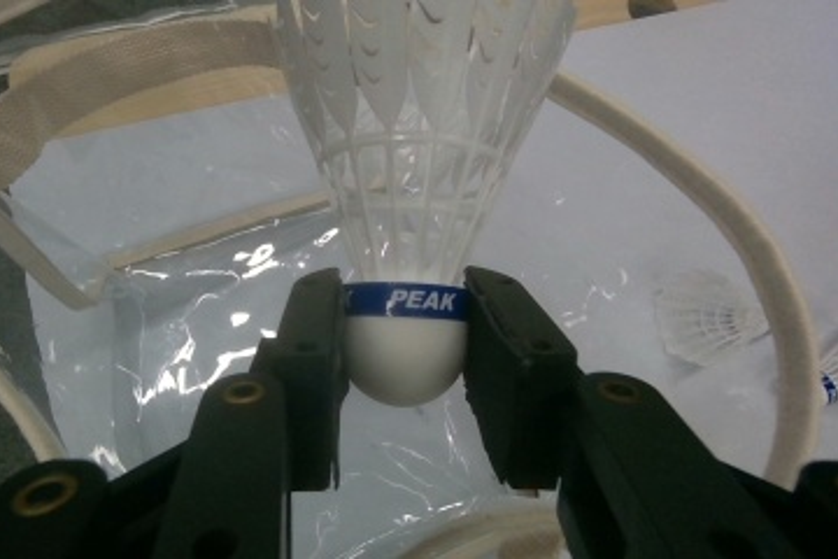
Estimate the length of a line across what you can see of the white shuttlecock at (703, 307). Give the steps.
True size ≈ 6.4 cm
Edge pixels: (685, 272), (727, 355)
Size in the image = √((727 − 685)² + (355 − 272)²) = 93 px
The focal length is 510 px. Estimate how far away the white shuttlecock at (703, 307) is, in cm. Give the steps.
Depth = focal length × true size ÷ size in the image = 510 × 6.4 ÷ 93 = 35.1 cm
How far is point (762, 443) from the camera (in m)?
0.34
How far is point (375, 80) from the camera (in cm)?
8.4
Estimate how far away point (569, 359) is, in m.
0.08
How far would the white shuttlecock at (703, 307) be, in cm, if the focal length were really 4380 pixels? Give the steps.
Depth = focal length × true size ÷ size in the image = 4380 × 6.4 ÷ 93 = 301.4 cm
